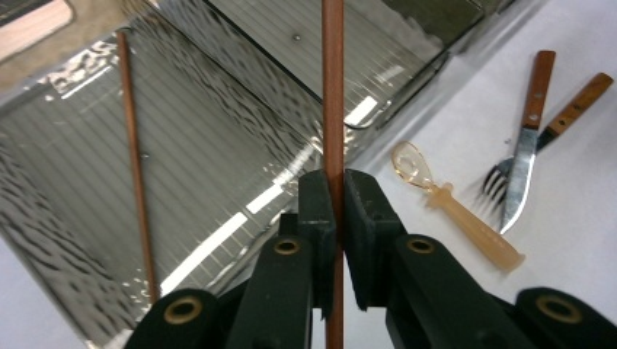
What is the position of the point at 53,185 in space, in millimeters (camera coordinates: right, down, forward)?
(-204, 8, 250)

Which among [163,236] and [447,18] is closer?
[163,236]

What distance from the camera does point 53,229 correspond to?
0.212 metres

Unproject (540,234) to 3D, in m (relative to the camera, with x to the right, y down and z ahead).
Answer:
(0.192, 0.050, 0.259)

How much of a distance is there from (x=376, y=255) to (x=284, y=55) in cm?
27.3

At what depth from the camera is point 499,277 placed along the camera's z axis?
0.803 feet

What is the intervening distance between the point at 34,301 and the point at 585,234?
1.398ft

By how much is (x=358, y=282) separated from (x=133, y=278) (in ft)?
0.685

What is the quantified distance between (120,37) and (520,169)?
389 millimetres

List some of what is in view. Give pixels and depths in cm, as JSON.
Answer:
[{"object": "chopstick", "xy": [333, 102], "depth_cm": 9.1}]

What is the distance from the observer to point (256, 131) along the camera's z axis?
0.258m

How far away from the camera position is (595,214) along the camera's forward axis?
0.267 metres

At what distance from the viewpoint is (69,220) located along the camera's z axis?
0.791 feet

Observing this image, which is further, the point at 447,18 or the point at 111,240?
the point at 447,18

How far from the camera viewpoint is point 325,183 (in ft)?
0.294

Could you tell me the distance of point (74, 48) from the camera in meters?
0.289

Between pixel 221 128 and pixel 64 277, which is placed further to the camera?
pixel 221 128

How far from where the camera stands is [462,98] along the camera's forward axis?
30.3cm
